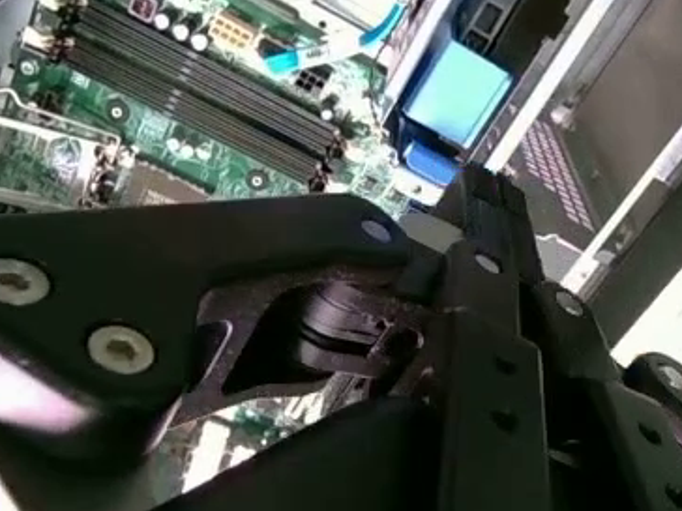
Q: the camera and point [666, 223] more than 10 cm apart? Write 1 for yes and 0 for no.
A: 1
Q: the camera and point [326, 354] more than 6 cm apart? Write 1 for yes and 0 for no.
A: 1
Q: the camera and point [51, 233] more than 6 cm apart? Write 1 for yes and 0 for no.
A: 1
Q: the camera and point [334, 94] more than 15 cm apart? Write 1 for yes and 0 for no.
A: 1
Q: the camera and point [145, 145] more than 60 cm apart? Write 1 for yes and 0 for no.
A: 0
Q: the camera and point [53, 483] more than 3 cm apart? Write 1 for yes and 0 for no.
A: 1
